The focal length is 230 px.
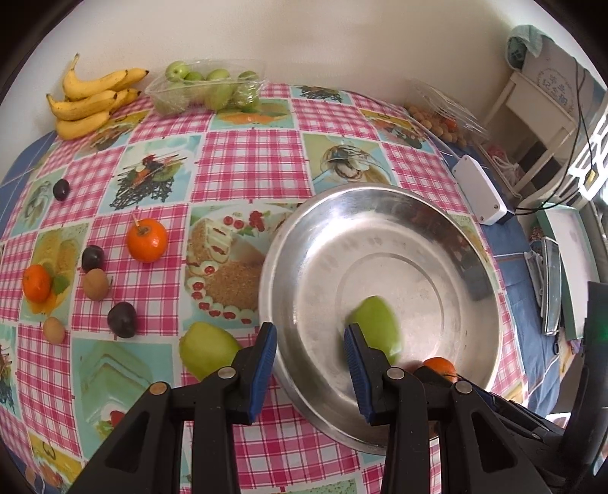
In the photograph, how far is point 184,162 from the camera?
22.1 centimetres

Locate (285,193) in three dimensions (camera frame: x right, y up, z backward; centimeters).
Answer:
(-2.2, 7.5, -22.5)

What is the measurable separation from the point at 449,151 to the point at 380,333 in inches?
14.46

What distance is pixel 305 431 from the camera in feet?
0.46

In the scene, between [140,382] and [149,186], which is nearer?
[140,382]

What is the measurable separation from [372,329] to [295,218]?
0.10 meters

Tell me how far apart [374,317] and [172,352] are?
0.15 meters

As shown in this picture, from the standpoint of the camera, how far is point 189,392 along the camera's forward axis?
67mm

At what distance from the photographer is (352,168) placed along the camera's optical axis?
263 mm

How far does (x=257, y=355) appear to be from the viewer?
0.287ft

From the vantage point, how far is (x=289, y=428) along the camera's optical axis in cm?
13.8

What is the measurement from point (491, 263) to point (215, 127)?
41.9 centimetres

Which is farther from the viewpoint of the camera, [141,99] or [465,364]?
[141,99]

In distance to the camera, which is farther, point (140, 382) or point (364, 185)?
point (364, 185)

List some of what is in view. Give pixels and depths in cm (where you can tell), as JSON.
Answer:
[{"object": "clear plastic tray", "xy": [207, 89]}, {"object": "glossy checked tablecloth", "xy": [247, 160], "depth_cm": 23.7}]

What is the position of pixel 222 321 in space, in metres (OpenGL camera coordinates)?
(-0.064, -0.040, -0.163)

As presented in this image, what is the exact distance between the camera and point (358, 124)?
0.32 m

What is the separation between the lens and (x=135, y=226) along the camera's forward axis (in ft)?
0.48
